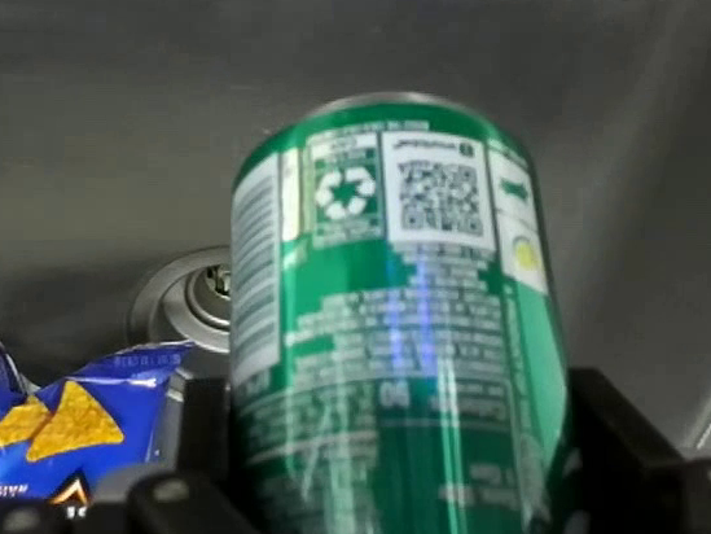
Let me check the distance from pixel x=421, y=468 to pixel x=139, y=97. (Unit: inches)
approx. 11.8 inches
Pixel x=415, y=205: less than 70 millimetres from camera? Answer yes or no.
no
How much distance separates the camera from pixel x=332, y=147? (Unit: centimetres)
approx. 16.1 centimetres
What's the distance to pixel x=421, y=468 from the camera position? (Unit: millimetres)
approx. 132 millimetres
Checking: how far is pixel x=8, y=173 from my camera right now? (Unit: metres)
approx. 0.409 metres
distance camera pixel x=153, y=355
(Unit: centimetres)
approx. 44.8 centimetres
